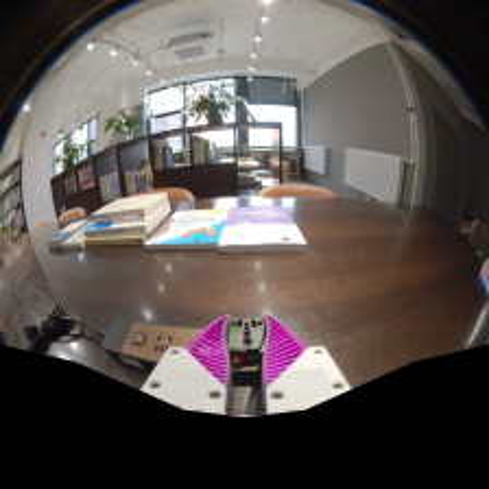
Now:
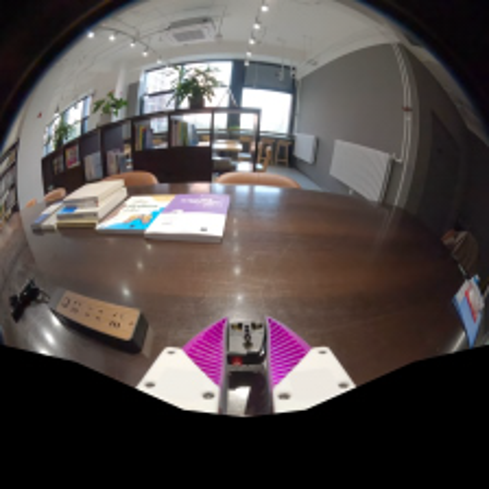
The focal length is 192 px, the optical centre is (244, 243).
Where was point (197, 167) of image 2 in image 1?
[222, 183]
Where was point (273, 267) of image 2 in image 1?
[361, 268]
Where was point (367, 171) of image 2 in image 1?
[381, 176]
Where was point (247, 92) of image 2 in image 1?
[253, 108]
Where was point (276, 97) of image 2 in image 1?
[281, 110]
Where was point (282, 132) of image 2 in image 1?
[291, 145]
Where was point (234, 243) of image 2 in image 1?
[316, 250]
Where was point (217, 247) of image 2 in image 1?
[303, 255]
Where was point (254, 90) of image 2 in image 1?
[259, 106]
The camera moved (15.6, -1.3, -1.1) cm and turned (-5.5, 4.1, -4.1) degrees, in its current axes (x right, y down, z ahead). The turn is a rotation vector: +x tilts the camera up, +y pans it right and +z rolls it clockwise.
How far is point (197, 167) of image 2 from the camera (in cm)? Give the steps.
Same point in image 1: (222, 183)
Lens distortion: too large to triangulate
Estimated depth ~ 152.2 cm
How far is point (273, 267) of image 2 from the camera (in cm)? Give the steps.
Same point in image 1: (361, 268)
Lens distortion: too large to triangulate
Estimated depth ~ 37.3 cm
